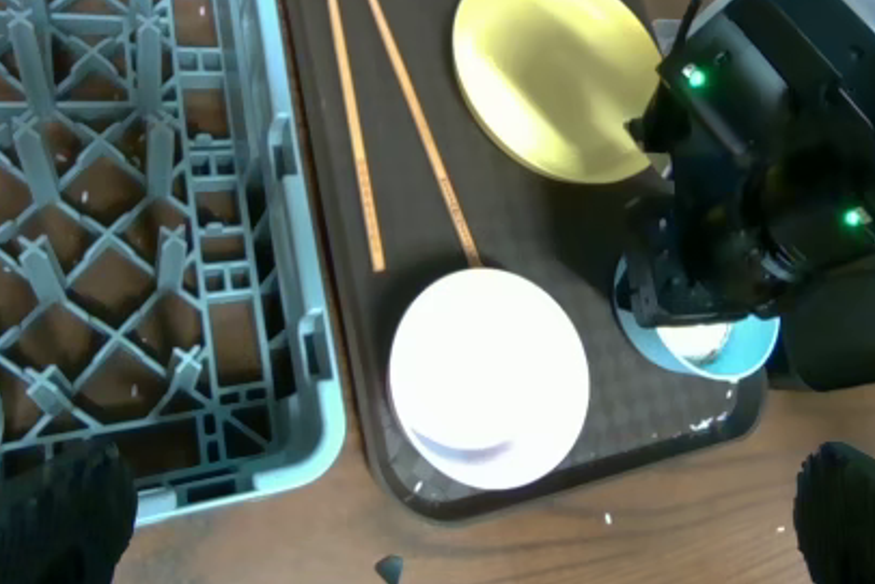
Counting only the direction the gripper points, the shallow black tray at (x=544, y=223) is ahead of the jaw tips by 14.6 inches.
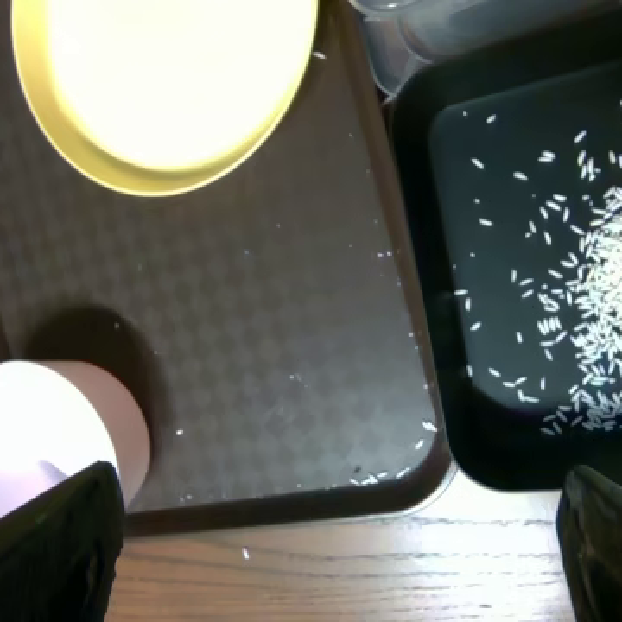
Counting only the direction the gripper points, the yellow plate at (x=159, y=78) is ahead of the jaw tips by 10.3 inches.
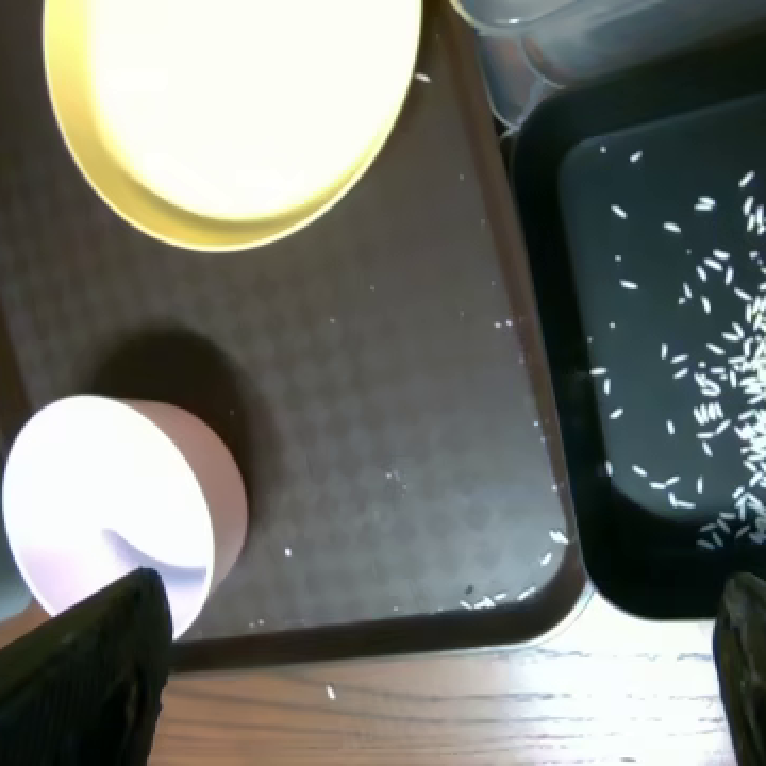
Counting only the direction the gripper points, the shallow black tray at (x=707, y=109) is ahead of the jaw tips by 7.7 inches.
